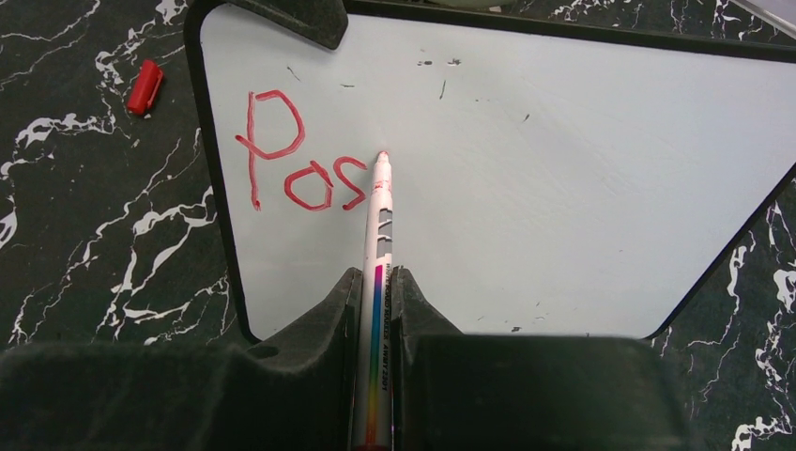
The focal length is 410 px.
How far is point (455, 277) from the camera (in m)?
0.244
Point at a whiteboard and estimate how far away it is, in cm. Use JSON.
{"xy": [592, 155], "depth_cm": 19.6}
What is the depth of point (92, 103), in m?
0.308
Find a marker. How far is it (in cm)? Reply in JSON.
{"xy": [372, 434], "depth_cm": 10.0}
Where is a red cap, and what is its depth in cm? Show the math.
Pixel: (150, 77)
Edges: (136, 114), (155, 63)
Apparent span = sqrt((155 - 136)^2 + (114 - 63)^2) = 54 px
True span: about 4.4 cm
Depth = focal length * true span / apparent span = 410 * 4.4 / 54 = 33.4 cm
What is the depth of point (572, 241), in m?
0.233
